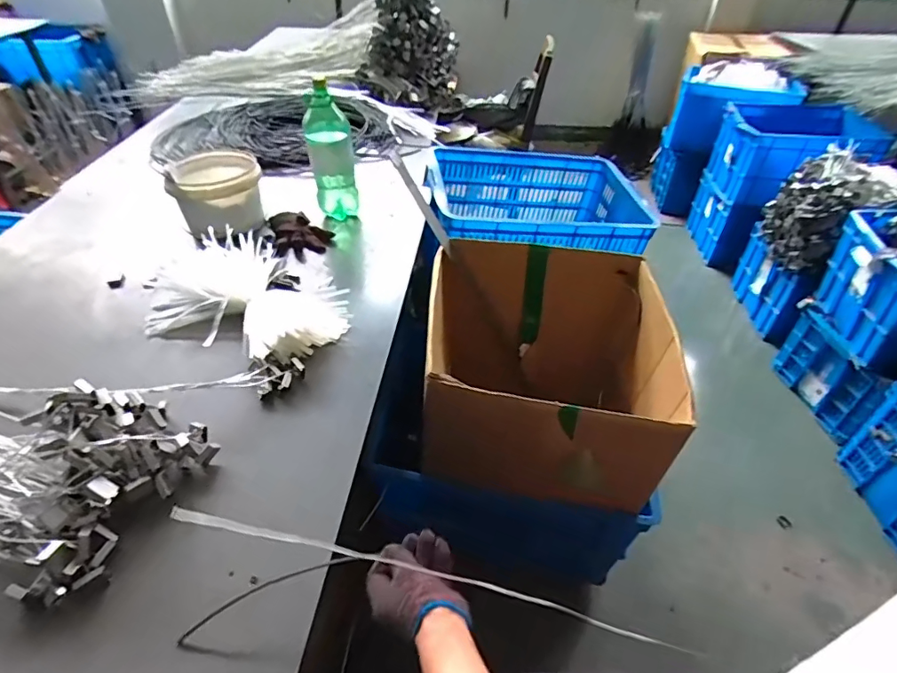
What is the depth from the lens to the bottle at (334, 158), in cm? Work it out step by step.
Edge pixels: (315, 78), (346, 220)
Actual size across the line of sight: about 35.0 cm
Apparent size = sqrt((346 - 315)^2 + (220 - 78)^2) = 145 px
Focal length: about 500 px
Distance from the camera = focal length * actual size / apparent size = 500 * 35.0 / 145 = 120.7 cm
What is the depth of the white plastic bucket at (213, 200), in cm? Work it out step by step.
Edge pixels: (164, 188), (259, 188)
Actual size across the line of sight: about 23.7 cm
Apparent size = 259 - 164 = 95 px
Distance from the camera = focal length * actual size / apparent size = 500 * 23.7 / 95 = 124.7 cm
